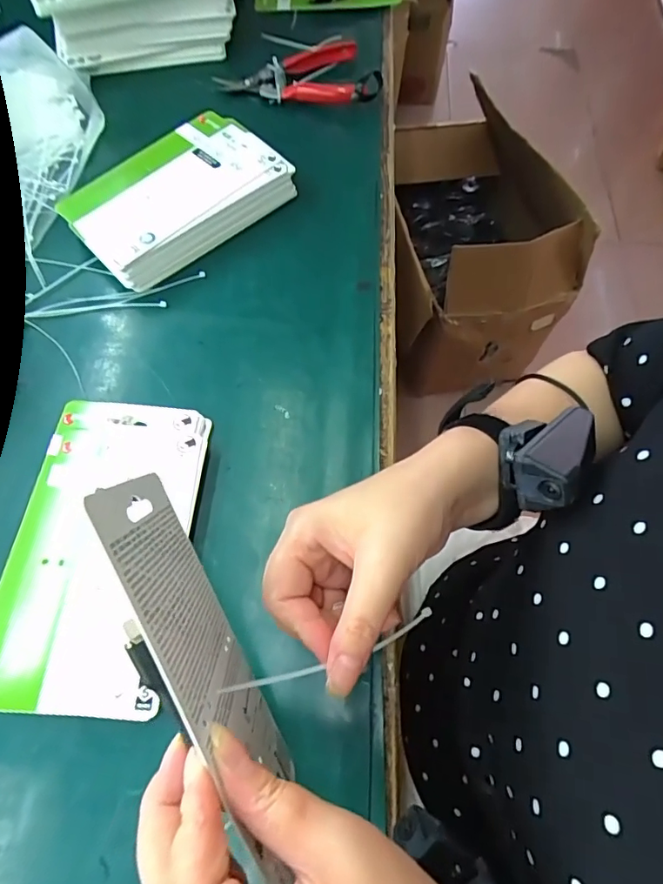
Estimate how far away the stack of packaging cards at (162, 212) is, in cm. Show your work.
Endpoints: (91, 253), (266, 144)
Real size ≈ 18.4 cm
Size in pixels = √((266 - 91)² + (253 - 144)²) = 206 px
Focal length ≈ 500 px
Distance = focal length × real size / size in pixels = 500 × 18.4 / 206 = 44.7 cm
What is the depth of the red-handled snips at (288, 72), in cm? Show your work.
Endpoints: (213, 78), (382, 78)
Real size ≈ 17.8 cm
Size in pixels = 382 - 213 = 169 px
Distance = focal length × real size / size in pixels = 500 × 17.8 / 169 = 52.7 cm
